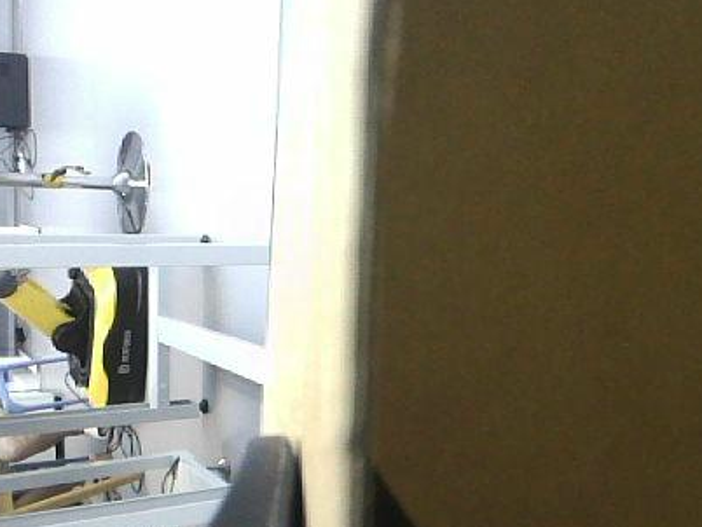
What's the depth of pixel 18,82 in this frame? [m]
4.1 meters
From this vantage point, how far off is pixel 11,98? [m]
4.1 meters
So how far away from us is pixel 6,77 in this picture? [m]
4.1 meters
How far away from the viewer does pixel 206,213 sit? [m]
2.2 meters
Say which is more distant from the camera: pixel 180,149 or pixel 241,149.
pixel 180,149
